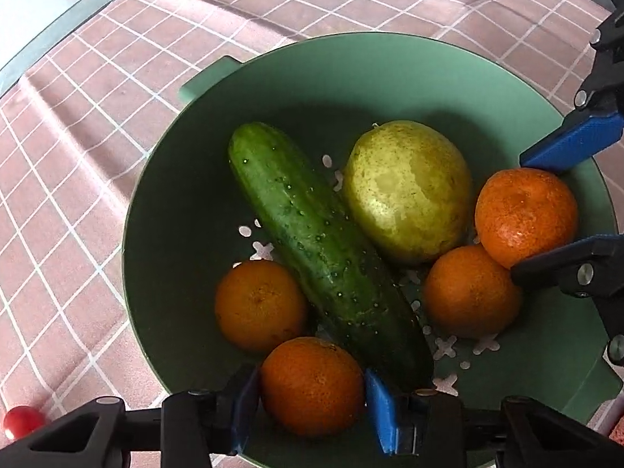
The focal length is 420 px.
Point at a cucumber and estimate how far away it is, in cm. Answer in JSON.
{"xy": [337, 266], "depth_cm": 17.1}
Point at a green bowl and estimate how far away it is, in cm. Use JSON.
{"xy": [325, 89], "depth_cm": 20.0}
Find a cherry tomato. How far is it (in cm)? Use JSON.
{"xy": [23, 419], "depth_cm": 19.5}
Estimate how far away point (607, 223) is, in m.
0.14
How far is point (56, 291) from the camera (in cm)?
24.1
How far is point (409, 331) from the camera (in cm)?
17.5
